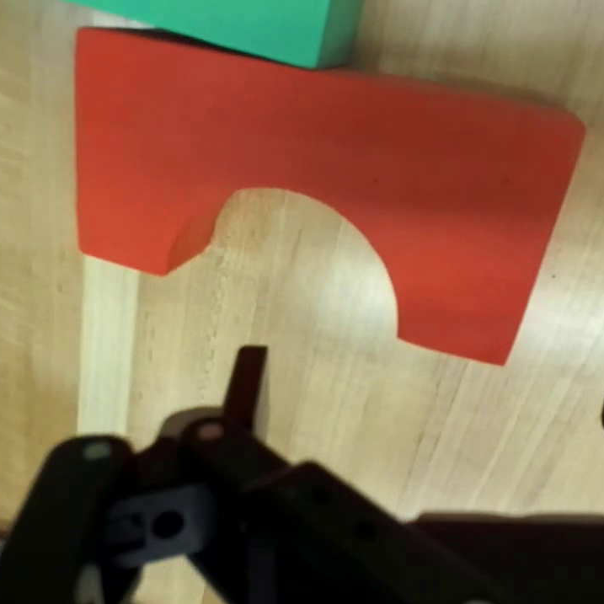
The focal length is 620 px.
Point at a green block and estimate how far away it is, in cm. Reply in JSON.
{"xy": [296, 32], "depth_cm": 16.8}
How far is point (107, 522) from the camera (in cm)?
9.4
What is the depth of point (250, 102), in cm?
17.9
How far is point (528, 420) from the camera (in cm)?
23.4
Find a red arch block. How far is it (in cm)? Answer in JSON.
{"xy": [439, 163], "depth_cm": 17.1}
